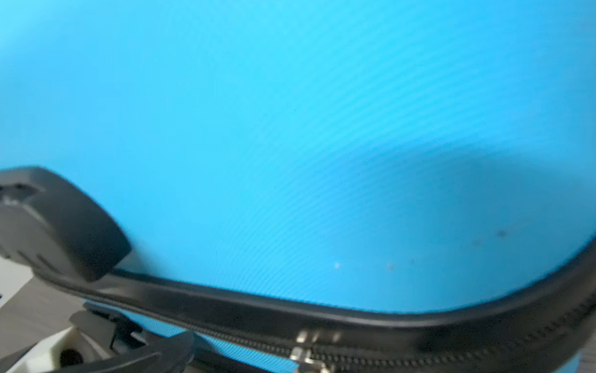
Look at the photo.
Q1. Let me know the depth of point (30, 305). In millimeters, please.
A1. About 455 mm.

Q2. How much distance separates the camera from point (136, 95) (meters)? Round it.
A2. About 0.07 m.

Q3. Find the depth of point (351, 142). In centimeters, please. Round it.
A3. About 5 cm.

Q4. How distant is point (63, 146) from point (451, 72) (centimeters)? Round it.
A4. About 9 cm.

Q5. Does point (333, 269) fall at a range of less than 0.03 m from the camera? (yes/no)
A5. No.

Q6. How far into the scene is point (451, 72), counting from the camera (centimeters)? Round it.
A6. About 4 cm.

